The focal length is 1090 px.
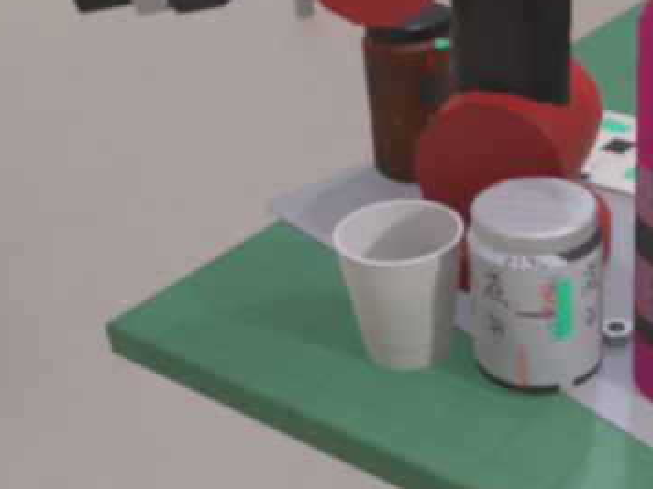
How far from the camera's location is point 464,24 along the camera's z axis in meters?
0.711

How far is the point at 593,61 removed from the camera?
3.797 ft

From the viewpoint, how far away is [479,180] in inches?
29.06

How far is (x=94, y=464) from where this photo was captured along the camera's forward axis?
6.469 feet

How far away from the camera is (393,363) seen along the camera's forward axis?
71.4cm

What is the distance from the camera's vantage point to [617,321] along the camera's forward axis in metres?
0.710

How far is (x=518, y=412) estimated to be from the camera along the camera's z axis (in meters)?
0.661

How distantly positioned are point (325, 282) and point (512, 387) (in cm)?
20.2

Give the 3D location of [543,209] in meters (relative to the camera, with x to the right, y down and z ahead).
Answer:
(0.129, -0.021, 0.636)

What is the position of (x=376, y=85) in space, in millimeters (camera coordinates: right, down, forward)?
(43, -133, 908)

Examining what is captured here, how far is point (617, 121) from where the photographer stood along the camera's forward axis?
3.241 ft

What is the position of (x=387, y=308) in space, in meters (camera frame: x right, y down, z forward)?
(0.039, 0.040, 0.684)

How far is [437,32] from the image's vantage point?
880 millimetres
